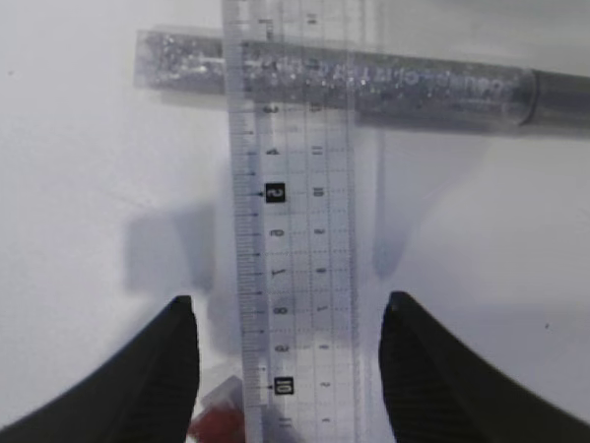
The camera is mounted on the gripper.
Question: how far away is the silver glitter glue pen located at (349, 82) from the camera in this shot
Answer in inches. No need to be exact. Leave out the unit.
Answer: 5

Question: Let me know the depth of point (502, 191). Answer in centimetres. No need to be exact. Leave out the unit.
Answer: 13

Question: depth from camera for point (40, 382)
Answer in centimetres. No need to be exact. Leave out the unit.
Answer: 14

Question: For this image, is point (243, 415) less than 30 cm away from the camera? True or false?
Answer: true

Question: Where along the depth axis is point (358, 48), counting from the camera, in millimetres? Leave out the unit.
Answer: 125

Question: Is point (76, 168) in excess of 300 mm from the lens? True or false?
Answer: false

